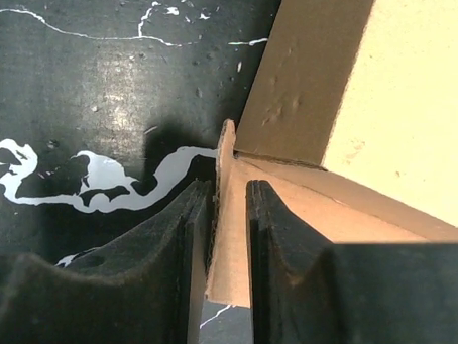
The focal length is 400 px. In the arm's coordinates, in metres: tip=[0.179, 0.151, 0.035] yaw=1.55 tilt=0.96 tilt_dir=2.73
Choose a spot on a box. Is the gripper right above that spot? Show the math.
Box: pixel (406, 118)
Where the gripper would land: (213, 184)
Offset right in the image: about 0.046 m
Offset up in the image: about 0.026 m
Image right, in the arm's axes = (cos(yaw), sin(yaw)) = (cos(1.55), sin(1.55)) = (0.021, 1.000)
Image up, in the arm's axes = (-sin(yaw), cos(yaw)) = (-1.000, 0.021)
Move = offset right * image right + offset up * image up = 0.046 * (0.021, 1.000) + 0.026 * (-1.000, 0.021) = (-0.025, 0.047) m
Goal = tip + move = (0.179, 0.151) + (-0.025, 0.047) = (0.154, 0.198) m
Distance to move = sqrt((-0.025)^2 + 0.047^2) = 0.053 m
Lined up (within 0.02 m)? 0.053 >= 0.02, so no
